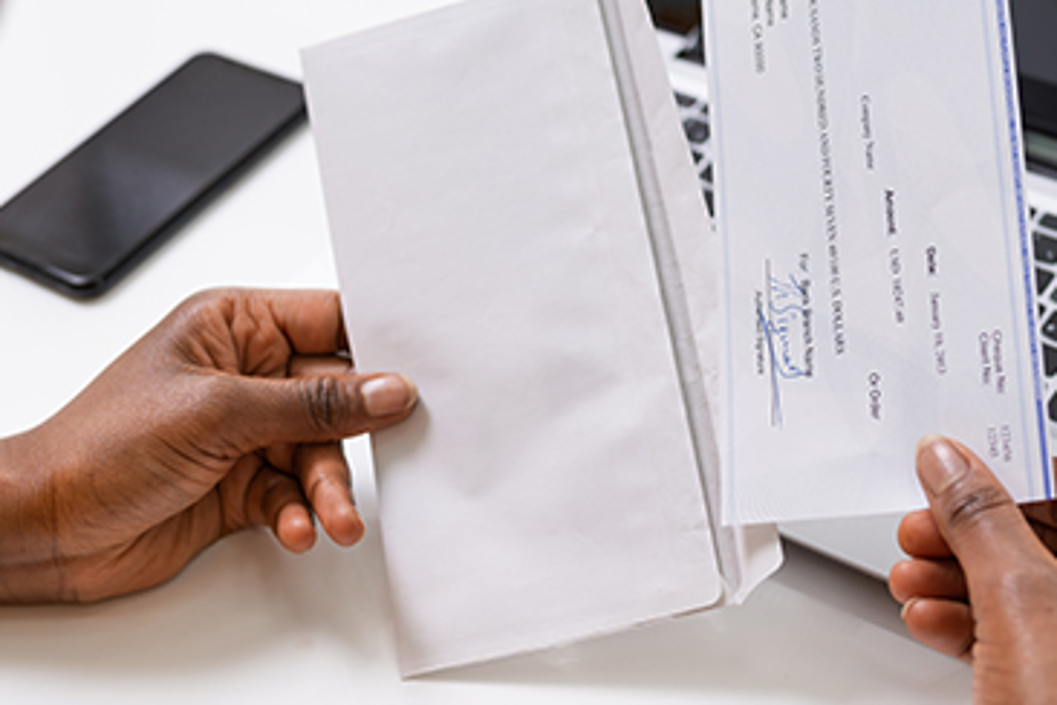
In this picture, how far from the camera is the white envelope?
1) 1774mm
2) 187mm
3) 396mm
4) 838mm
Answer: 4)
How far does the camera sit from the black smartphone?
1) 1041mm
2) 1913mm
Answer: 1)
Measure how far the black smartphone at (142, 174) and the paper check at (870, 177) are from each other.
1) 67mm
2) 212mm
3) 376mm
4) 120mm
Answer: 3)
